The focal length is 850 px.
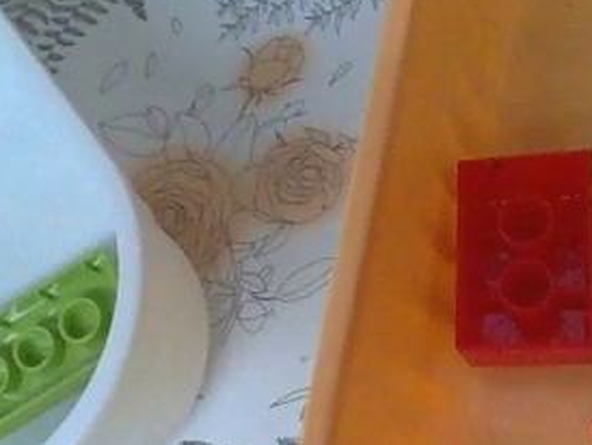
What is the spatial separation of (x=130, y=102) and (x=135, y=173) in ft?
0.083

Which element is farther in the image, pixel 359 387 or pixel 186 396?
pixel 186 396

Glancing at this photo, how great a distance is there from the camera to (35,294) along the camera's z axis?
0.809 feet

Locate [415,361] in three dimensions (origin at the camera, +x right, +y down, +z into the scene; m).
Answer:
(0.028, 0.032, 0.191)

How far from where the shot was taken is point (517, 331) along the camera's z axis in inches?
7.44

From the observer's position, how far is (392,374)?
17.9 cm

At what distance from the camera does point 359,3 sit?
264mm

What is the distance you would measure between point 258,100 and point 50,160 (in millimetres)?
70

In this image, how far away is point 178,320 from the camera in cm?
20.5

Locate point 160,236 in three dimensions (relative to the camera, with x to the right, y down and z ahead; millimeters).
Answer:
(-32, 4, 204)

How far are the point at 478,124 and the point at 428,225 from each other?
44 millimetres

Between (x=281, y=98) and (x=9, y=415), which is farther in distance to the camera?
(x=281, y=98)

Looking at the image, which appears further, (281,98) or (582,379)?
(281,98)

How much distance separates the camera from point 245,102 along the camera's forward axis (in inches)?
10.45

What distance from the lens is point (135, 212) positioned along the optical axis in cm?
18.6

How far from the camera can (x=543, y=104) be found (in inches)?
8.96

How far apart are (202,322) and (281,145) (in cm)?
6.1
